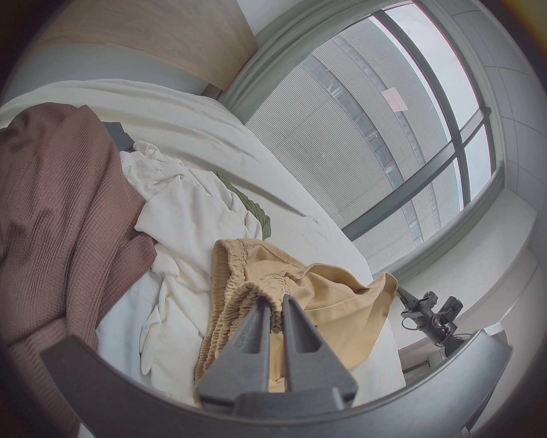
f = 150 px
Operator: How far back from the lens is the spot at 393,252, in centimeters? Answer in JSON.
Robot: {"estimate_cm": 138}
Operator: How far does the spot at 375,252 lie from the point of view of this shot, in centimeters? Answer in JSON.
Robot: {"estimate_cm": 140}
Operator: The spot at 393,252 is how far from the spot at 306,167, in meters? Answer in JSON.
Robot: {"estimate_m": 1.39}
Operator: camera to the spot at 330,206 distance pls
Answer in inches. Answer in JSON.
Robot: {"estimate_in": 51}
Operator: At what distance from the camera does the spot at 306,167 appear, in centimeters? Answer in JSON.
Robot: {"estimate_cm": 113}
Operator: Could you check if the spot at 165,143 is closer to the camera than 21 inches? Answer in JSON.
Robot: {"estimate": true}
